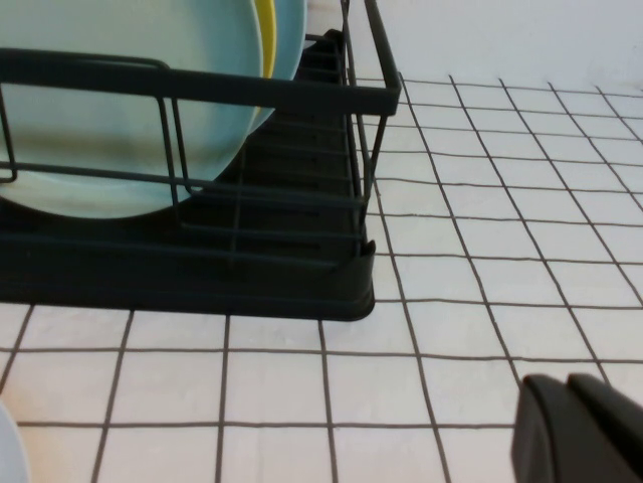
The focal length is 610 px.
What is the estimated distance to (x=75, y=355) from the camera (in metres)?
0.308

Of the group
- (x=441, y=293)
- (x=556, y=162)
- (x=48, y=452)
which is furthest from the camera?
(x=556, y=162)

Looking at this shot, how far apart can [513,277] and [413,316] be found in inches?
3.47

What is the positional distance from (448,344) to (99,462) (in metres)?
0.194

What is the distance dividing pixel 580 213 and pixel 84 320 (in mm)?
369

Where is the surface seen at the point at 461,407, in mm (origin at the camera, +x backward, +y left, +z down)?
(-319, -78, 83)

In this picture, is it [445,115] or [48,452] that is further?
[445,115]

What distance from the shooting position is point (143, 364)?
0.309 meters

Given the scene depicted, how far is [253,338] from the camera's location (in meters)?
0.330

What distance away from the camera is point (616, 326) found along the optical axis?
15.31 inches

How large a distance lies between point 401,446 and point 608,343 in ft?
0.532

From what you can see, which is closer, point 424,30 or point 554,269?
point 554,269

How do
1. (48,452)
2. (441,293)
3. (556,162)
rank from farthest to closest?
(556,162) → (441,293) → (48,452)

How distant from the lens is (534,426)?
10.3 centimetres

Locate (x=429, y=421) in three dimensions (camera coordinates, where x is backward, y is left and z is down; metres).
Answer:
(-0.309, -0.059, 0.087)

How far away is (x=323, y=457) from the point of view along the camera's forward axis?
28.5 cm

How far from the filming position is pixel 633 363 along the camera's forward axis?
1.215 feet

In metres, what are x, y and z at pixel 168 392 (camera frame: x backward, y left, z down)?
(-0.299, 0.071, 0.071)

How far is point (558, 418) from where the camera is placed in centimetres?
9.5

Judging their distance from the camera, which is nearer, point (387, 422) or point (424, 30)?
point (387, 422)

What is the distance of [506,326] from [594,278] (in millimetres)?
91

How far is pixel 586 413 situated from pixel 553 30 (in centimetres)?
63.5

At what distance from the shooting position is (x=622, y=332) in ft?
1.273
